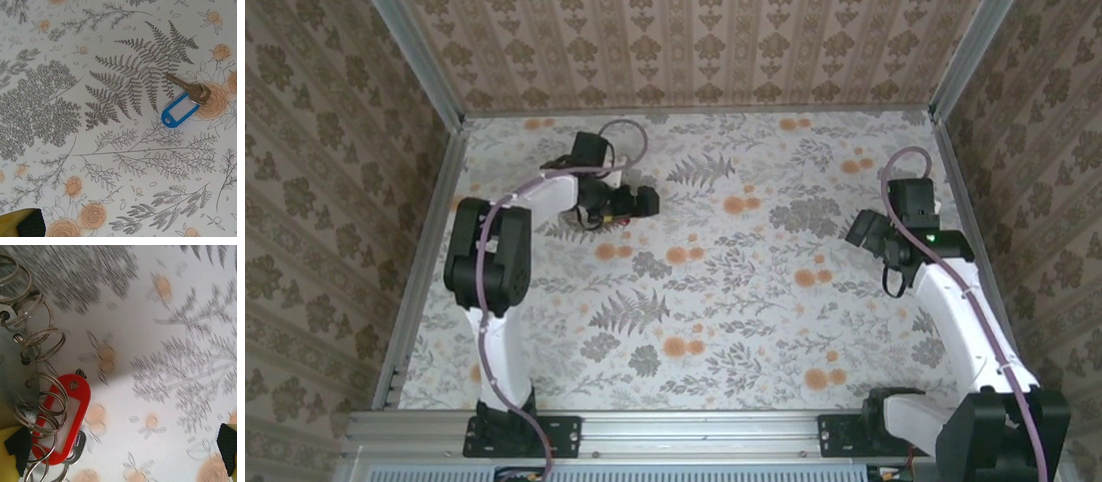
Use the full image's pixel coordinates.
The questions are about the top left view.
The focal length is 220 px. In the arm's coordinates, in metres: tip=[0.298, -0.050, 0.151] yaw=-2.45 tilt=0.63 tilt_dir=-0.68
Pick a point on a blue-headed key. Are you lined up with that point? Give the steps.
Blue-headed key: pixel (176, 110)
Where the gripper would land, going straight down: (160, 190)
Gap right in the image ~ 0.021 m
Gap up in the image ~ 0.083 m
Image right, in the arm's axes = (cos(yaw), sin(yaw)) = (cos(-2.45), sin(-2.45)) = (-0.770, -0.638)
Image up, in the arm's axes = (-sin(yaw), cos(yaw)) = (0.638, -0.770)
Move = gap right * image right + gap up * image up = 0.021 * (-0.770, -0.638) + 0.083 * (0.638, -0.770) = (0.037, -0.077) m
Goal = tip + move = (0.298, -0.050) + (0.037, -0.077) = (0.335, -0.127) m
Distance to move = sqrt(0.037**2 + (-0.077)**2) = 0.085 m
Lined up (within 0.02 m)? 0.085 >= 0.02, so no
